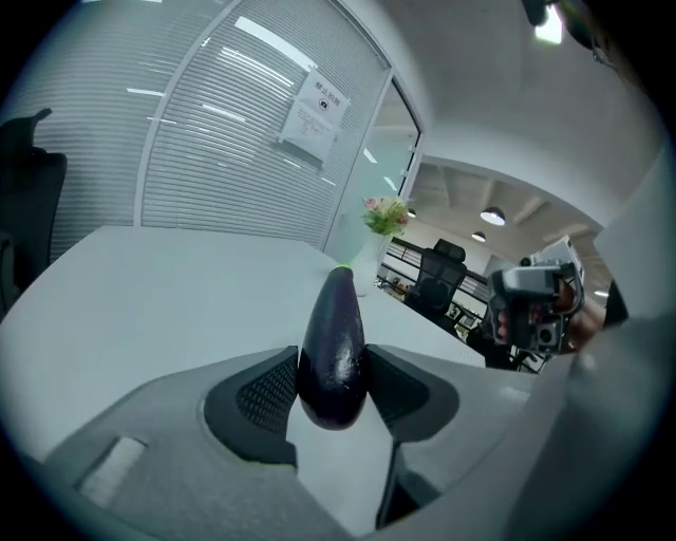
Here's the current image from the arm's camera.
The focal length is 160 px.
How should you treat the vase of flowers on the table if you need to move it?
Grip the vase gently, keep it upright and avoid crushing the flowers.

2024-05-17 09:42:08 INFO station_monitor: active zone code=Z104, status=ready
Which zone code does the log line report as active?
Z104

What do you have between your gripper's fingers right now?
A dark purple eggplant

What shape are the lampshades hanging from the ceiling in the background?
Rounded domes

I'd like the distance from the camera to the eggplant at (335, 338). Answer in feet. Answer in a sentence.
The eggplant at (335, 338) sits about 0.3 feet away.

